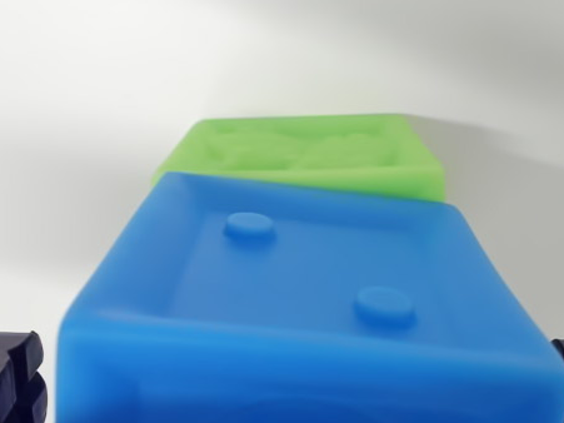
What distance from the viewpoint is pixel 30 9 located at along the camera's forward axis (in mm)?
157

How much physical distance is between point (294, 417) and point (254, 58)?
0.349ft

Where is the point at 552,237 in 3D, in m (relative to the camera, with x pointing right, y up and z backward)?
(0.074, -0.007, -0.171)

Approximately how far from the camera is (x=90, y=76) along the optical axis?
0.16 metres

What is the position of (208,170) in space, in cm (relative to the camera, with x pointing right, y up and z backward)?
(-1.4, 0.8, -12.1)

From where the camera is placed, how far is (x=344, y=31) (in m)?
0.15

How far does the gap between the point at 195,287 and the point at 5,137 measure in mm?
110

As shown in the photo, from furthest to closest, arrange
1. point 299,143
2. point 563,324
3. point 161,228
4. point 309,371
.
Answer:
point 563,324 > point 299,143 > point 161,228 > point 309,371

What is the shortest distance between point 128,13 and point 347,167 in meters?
0.07

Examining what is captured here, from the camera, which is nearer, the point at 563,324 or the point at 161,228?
the point at 161,228

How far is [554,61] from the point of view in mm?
156

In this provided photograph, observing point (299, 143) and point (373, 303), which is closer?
point (373, 303)

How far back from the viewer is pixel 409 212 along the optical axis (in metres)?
0.11

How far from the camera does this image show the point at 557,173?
16.5cm

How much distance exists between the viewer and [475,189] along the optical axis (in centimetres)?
16.7

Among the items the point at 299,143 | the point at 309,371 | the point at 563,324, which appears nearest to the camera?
the point at 309,371

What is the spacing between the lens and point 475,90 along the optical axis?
0.16 metres

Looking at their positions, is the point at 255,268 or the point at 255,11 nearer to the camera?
the point at 255,268

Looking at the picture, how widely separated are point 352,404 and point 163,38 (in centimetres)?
11.4

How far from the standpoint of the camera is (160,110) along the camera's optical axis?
16.4 centimetres

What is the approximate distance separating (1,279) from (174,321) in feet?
0.42

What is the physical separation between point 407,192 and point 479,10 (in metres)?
0.06

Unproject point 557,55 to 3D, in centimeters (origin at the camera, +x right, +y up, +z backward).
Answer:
(6.9, 3.9, -15.5)
